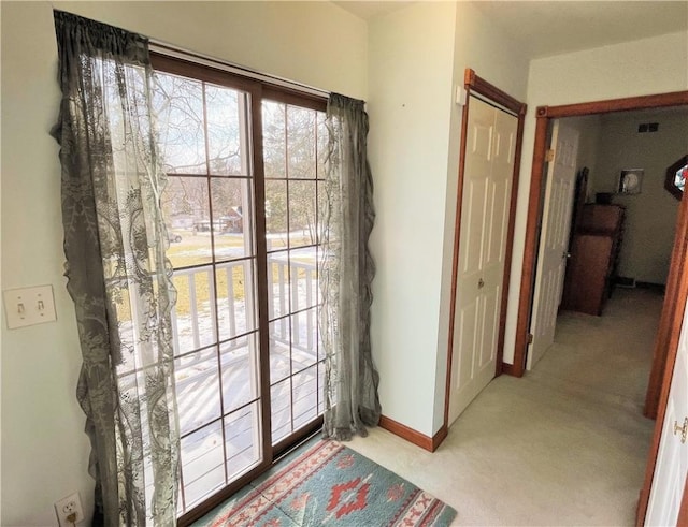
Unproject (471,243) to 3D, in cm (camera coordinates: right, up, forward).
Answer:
(79, 13, 228)

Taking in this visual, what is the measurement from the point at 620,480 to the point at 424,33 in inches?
101

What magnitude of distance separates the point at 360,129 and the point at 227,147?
80cm

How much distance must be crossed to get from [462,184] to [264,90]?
1134 millimetres

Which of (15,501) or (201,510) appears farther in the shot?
(201,510)

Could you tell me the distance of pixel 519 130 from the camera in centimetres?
271

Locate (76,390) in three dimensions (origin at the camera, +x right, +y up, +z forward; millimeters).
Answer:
(-892, -423, 1230)

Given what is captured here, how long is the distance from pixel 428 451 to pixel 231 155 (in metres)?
1.97

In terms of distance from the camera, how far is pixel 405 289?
2.15 metres

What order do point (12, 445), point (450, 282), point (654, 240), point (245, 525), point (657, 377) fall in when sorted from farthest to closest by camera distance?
point (654, 240) → point (657, 377) → point (450, 282) → point (245, 525) → point (12, 445)

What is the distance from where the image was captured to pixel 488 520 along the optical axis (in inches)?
68.9

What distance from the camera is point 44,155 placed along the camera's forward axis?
1.10m

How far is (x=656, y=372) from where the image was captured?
2.50m

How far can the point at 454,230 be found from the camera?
6.70ft

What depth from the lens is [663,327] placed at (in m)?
2.47

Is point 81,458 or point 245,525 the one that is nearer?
point 81,458

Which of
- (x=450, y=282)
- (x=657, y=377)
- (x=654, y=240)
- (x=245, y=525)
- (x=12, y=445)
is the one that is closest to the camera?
(x=12, y=445)

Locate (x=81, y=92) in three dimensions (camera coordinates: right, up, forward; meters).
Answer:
(-0.79, 0.51, 1.11)

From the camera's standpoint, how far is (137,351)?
4.33 ft

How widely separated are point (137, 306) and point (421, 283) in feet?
4.61

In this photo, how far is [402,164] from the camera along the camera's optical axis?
2.04 metres

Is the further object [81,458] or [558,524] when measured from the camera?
[558,524]

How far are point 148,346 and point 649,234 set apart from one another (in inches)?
275
